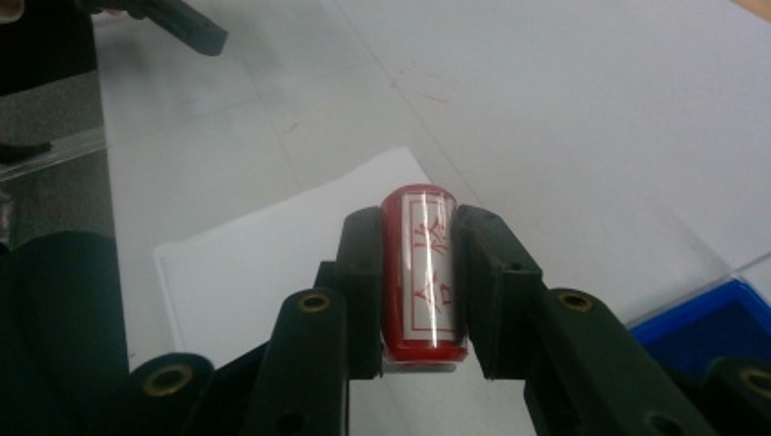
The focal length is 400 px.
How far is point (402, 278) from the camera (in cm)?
8.8
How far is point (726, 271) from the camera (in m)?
0.204
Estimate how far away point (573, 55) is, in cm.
29.9
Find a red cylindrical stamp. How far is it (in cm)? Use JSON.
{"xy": [424, 331], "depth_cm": 8.3}
